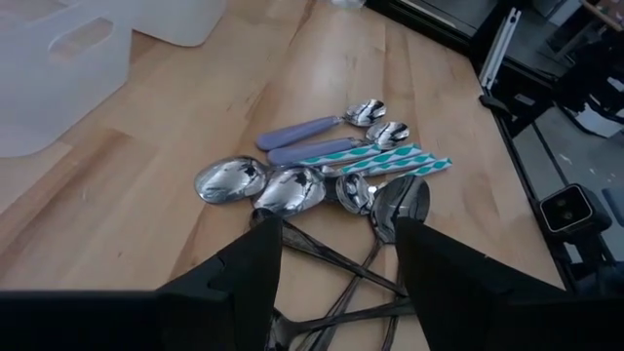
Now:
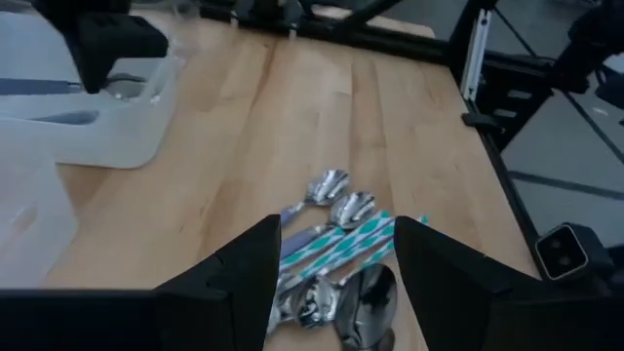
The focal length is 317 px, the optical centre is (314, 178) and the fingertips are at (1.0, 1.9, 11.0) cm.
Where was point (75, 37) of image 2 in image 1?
out of view
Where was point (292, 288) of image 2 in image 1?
[335, 177]
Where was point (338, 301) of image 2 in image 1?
[375, 197]
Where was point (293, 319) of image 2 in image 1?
[336, 200]
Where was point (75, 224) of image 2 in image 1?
[127, 72]
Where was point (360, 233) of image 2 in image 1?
[395, 154]
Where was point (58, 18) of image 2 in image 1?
out of view
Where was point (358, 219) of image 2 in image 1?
[398, 139]
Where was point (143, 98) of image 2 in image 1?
out of view
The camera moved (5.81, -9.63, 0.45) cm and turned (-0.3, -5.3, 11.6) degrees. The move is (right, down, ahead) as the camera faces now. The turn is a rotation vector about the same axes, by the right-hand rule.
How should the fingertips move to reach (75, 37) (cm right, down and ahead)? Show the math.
In image 1: out of view, so can't triangulate
Depth ~ 22.9 cm
Right of the camera ~ -17.5 cm
Down from the camera ~ -10.4 cm
From the fingertips = (right, down, depth) - fingertips = (-17.5, -10.4, 22.9) - (1.0, 1.9, 11.0) = (-18.5, -12.3, 11.9) cm
Between the fingers? no
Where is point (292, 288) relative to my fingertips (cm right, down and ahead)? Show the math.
In image 1: (335, 177)
Lens distortion: small
With the camera's turn undone = (335, 177) rotated by (0.3, 5.3, -11.6) degrees = (364, 168)
Shift in y = 168 - 288 = -120 px
Pixels from centre = 168 - 178 = -10 px
Depth = (focal length * move down - pixels from centre * move ahead) / shift = (317 * (-9.63) - (-10) * 0.45) / (-120) = (-3052.71 - (-4.5)) / (-120) = -3048.21 / (-120) = 25.4 cm
Right of the camera = (x - centre x) * depth / focal length = (292 - 314) * 25.4 / 317 = -1.8 cm
Down from the camera = (y - centre y) * depth / focal length = (288 - 178) * 25.4 / 317 = 8.8 cm
From the fingertips = (right, down, depth) - fingertips = (-1.8, 8.8, 25.4) - (1.0, 1.9, 11.0) = (-2.8, 6.9, 14.4) cm
Between the fingers? no
